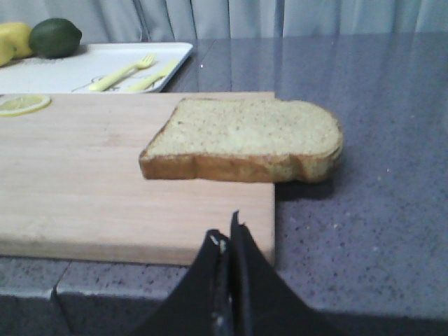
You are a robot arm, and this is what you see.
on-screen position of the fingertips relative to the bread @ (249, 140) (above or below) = below
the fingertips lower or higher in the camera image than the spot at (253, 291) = higher
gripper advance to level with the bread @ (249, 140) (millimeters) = 148
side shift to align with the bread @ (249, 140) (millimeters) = 17 right
